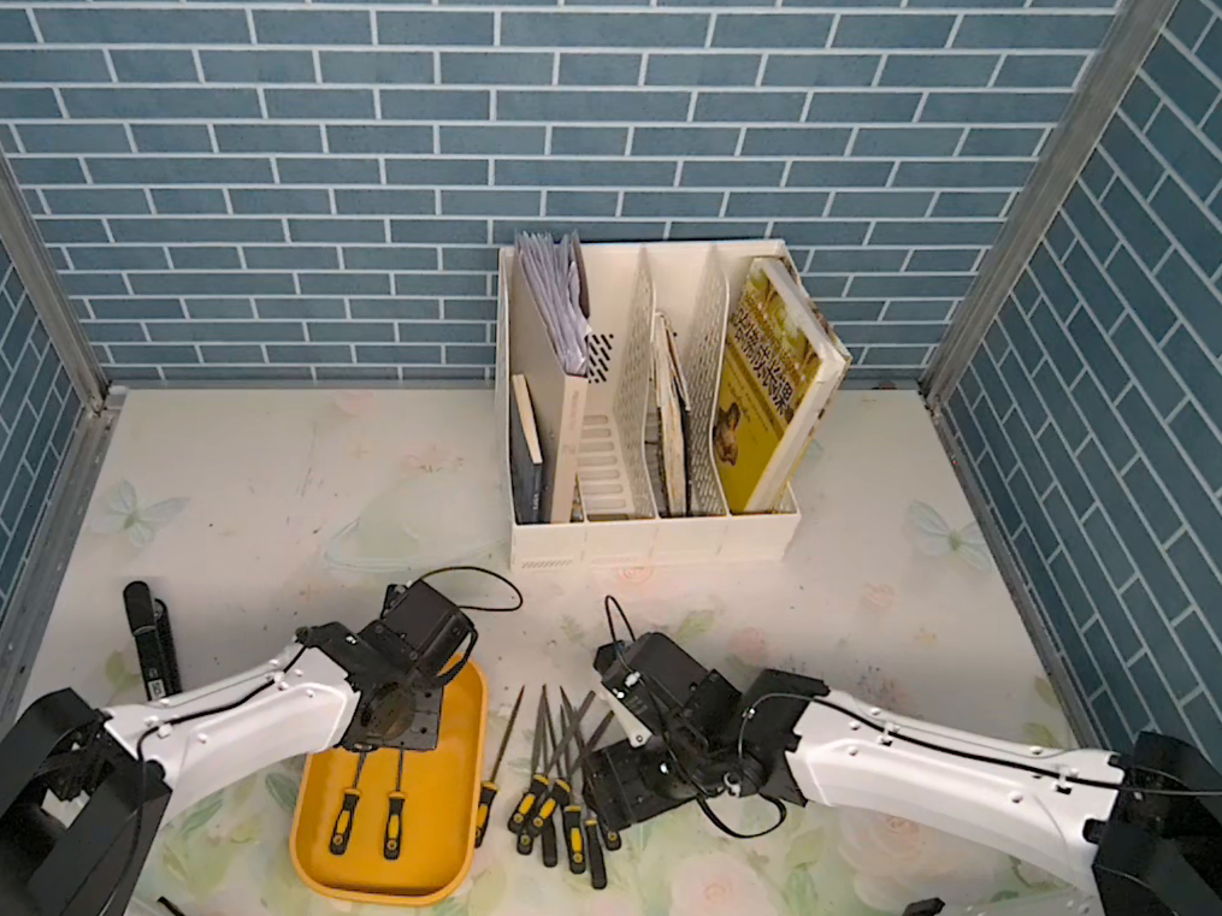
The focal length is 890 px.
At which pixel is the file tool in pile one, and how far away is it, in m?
(539, 789), 0.867 m
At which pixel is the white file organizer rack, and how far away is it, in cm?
(651, 391), 93.2 cm
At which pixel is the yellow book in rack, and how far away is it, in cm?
(785, 366), 93.8 cm
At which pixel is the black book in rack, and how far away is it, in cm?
(531, 480), 93.3 cm
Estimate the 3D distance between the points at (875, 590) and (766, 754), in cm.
53.2
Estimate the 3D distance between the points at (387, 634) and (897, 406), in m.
0.87
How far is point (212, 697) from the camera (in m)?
0.54
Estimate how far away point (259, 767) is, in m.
0.56
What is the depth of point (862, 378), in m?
1.27
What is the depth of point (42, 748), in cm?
45.9
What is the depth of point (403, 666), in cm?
69.4
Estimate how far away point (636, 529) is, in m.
0.99
